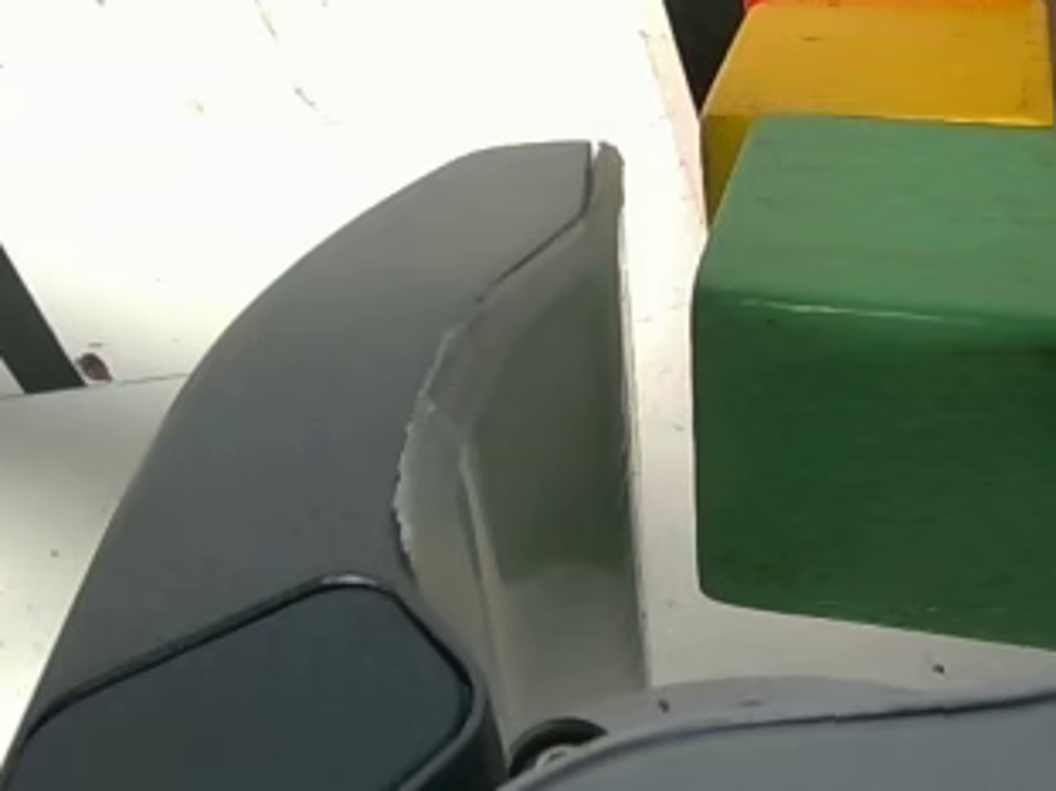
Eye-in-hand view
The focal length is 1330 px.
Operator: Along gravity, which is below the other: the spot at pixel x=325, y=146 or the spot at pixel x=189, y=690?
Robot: the spot at pixel x=325, y=146
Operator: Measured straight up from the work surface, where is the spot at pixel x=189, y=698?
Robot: 0.181 m
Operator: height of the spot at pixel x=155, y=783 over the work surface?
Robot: 0.185 m
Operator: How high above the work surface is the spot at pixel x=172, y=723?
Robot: 0.182 m
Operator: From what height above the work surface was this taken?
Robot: 0.220 m
